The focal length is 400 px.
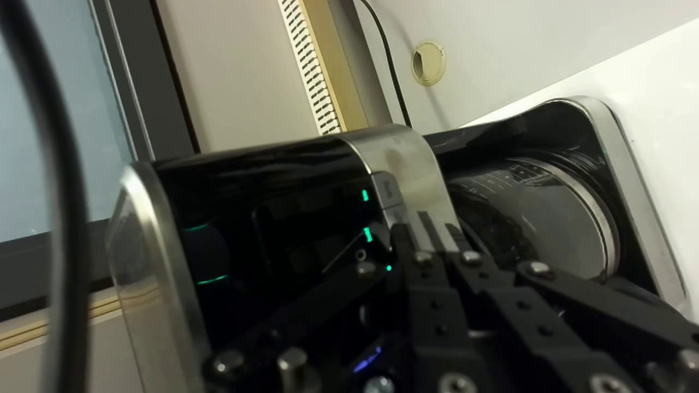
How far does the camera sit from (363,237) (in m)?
0.171

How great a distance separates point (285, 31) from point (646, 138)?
52.1cm

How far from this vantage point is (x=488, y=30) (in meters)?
0.549

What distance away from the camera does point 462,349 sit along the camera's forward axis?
0.083 m

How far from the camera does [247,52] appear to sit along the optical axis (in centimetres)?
63.2

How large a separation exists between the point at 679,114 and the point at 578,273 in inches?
5.89

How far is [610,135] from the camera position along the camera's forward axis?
316mm

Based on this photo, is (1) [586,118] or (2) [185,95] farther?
(2) [185,95]

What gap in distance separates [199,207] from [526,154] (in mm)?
286

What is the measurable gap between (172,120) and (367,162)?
0.496 meters

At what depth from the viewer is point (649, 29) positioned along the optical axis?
0.411m

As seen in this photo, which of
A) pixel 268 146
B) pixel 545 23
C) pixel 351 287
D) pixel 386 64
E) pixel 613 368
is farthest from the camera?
pixel 386 64

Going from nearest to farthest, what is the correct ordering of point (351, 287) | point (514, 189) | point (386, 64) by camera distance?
point (351, 287), point (514, 189), point (386, 64)

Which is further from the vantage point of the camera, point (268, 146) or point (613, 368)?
point (268, 146)

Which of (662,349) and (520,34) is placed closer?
(662,349)

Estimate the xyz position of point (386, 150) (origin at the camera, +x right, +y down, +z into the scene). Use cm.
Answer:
(1.7, -2.3, 19.2)

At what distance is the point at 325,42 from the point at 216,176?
0.508 m

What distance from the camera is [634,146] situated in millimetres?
327

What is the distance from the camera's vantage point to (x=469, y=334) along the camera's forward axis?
0.292 ft

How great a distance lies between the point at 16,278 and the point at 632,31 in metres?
0.697

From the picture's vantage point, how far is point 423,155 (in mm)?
201

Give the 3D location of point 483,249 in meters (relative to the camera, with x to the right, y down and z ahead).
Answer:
(0.085, 0.033, 0.257)

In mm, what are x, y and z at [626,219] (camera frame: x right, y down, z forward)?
(207, 16, 301)
